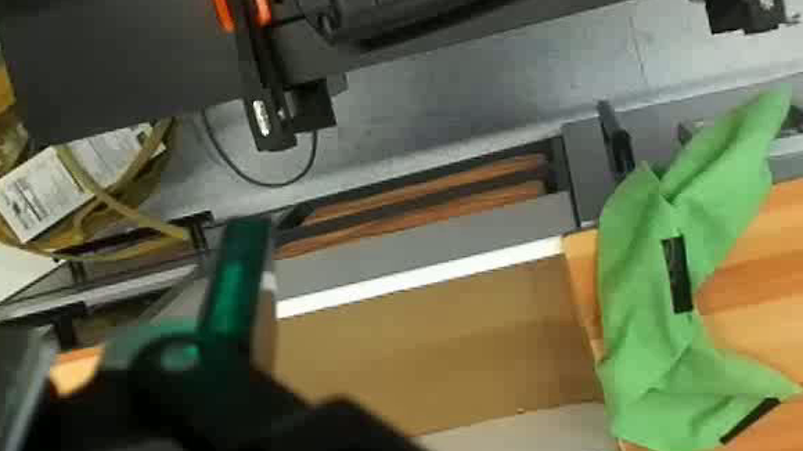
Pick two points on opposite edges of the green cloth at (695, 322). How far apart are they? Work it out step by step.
Real span ~ 21.3 cm
Endpoints: (689, 143), (700, 450)
Span in pixels = sqrt((700 - 689)**2 + (450 - 143)**2) = 307 px
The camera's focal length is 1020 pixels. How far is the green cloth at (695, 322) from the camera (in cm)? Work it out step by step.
Distance from the camera = focal length * real span / span in pixels = 1020 * 21.3 / 307 = 70.8 cm
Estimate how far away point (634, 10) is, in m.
1.232
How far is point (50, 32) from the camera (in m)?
0.631
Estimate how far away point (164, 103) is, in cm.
62.5
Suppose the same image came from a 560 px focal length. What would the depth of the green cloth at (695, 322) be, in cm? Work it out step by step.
Distance from the camera = focal length * real span / span in pixels = 560 * 21.3 / 307 = 38.9 cm
